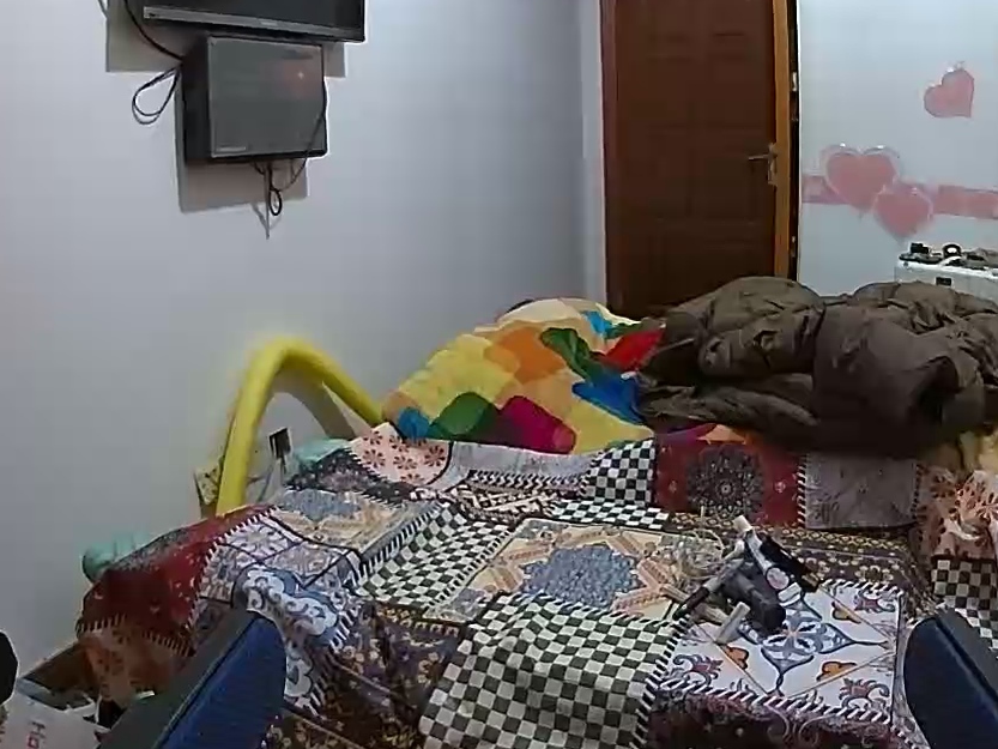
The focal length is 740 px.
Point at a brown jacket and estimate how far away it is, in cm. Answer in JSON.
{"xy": [893, 364], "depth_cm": 81.2}
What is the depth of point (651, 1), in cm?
296.4
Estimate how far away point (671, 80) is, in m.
3.052
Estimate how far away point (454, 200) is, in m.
2.375
